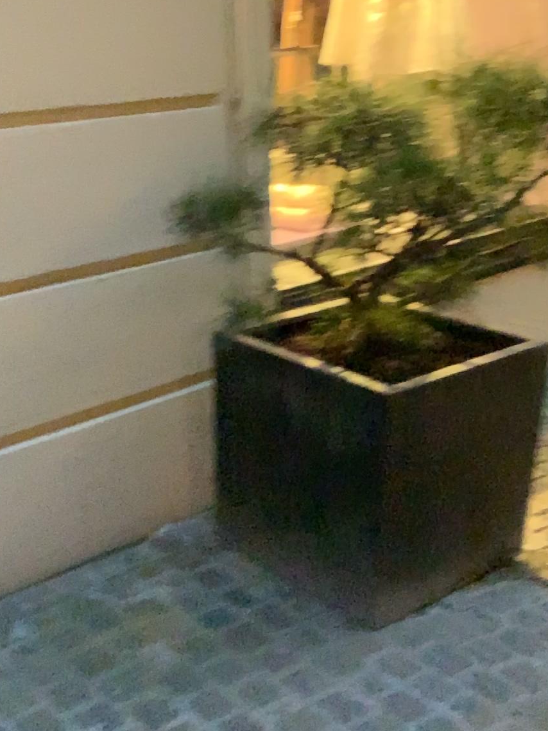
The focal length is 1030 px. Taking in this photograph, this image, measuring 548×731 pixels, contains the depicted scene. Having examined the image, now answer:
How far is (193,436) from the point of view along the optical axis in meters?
2.85

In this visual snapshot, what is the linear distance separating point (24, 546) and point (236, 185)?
1.12m

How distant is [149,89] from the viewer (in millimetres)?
2564

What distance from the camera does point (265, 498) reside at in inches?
102

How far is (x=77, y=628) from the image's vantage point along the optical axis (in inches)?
94.3

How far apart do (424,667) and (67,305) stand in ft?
3.91

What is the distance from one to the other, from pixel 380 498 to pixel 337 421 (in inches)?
7.8

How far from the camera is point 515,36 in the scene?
439 cm

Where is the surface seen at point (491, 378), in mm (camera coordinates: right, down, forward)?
(521, 30, 2507)

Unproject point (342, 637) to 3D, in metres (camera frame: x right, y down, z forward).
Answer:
(0.16, 0.63, 2.38)

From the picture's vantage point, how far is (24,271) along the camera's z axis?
2405mm

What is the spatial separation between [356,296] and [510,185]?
1.40 ft

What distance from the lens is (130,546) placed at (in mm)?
2751

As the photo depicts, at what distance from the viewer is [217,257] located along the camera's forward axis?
2814mm

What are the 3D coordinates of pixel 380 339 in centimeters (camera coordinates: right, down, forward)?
(25, -6, 244)

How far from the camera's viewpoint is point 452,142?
98.9 inches
